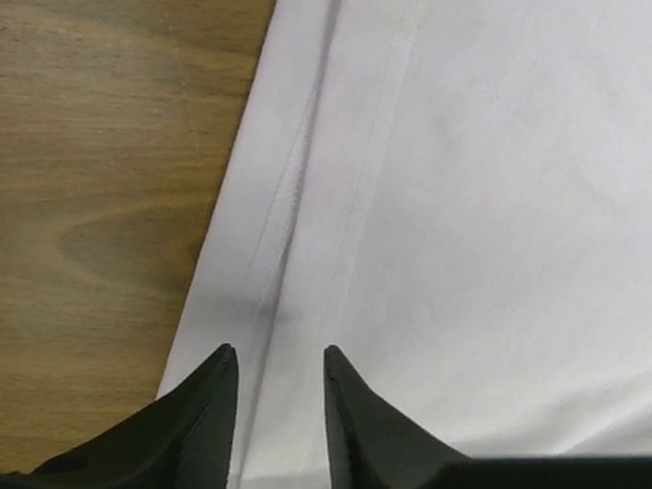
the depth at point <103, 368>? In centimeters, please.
16.2 centimetres
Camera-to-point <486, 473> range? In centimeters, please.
3.2 centimetres
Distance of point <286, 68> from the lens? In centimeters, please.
14.6 centimetres
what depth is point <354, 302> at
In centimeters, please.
17.0 centimetres
